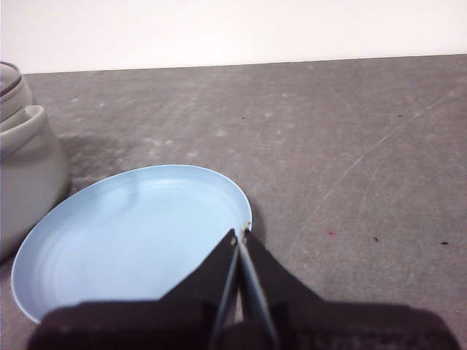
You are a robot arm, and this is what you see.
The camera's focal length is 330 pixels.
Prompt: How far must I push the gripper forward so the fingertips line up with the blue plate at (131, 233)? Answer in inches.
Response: About 6.2 in, forward only.

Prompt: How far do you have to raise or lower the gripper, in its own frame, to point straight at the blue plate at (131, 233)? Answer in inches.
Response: You'd move 3.7 in down.

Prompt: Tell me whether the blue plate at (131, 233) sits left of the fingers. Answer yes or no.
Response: yes

